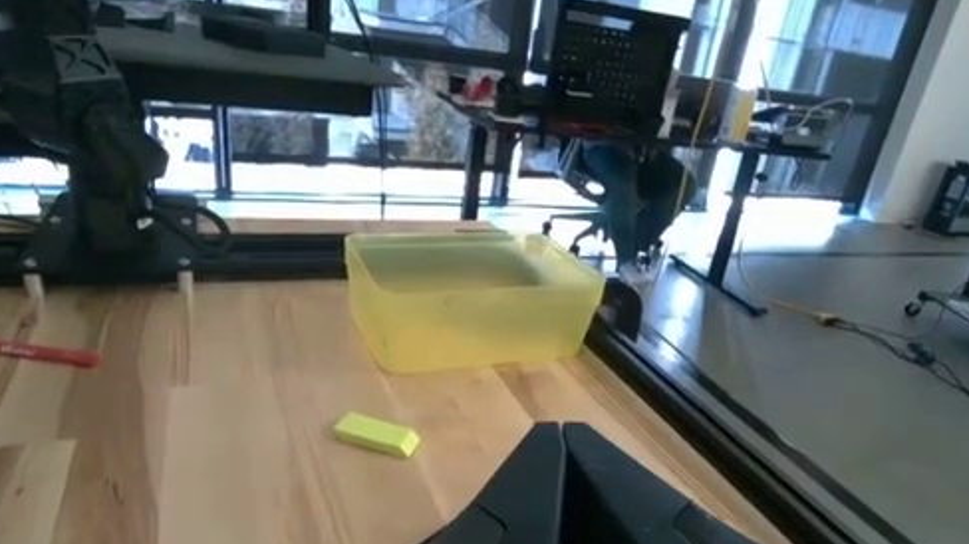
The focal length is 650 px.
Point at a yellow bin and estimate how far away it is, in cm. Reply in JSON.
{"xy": [465, 298], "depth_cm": 45.5}
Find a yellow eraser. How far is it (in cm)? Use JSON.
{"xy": [364, 429], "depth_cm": 39.1}
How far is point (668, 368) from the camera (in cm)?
49.5
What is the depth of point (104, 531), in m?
0.299
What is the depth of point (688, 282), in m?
3.343
